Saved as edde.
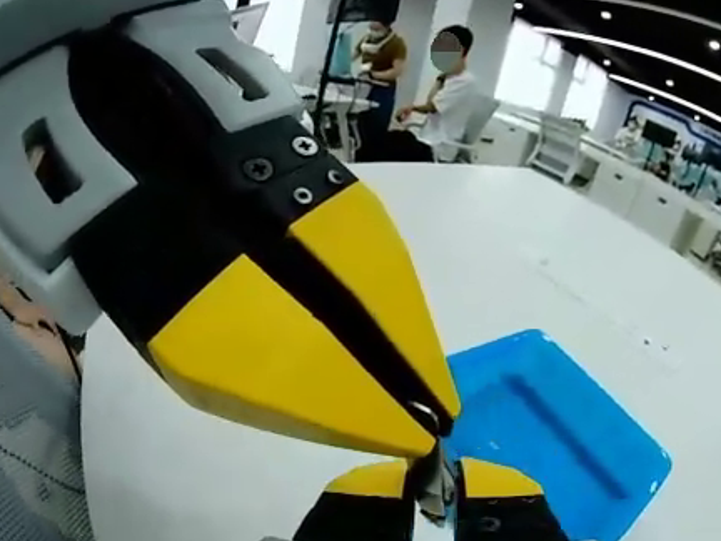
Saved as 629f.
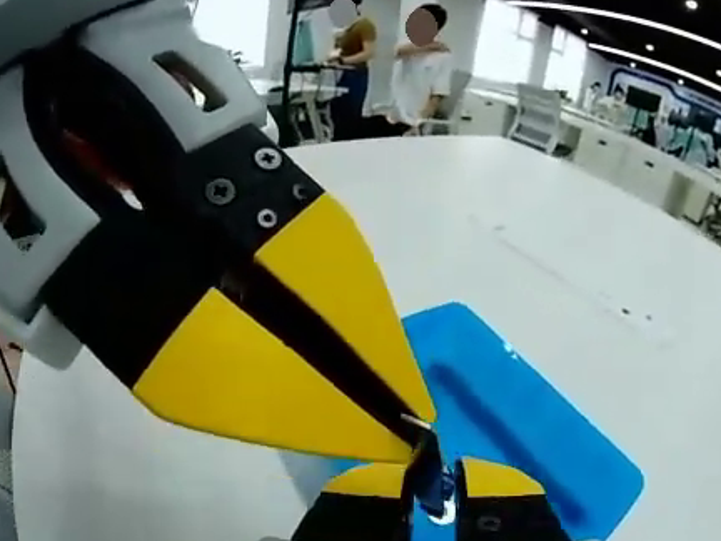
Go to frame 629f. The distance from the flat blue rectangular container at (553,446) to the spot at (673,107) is five thousand eight hundred sixteen millimetres.
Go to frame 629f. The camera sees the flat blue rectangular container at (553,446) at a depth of one hundred sixty-one millimetres.
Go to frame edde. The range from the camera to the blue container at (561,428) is two hundred twenty-nine millimetres.
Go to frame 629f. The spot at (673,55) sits two thousand eight hundred millimetres from the camera.
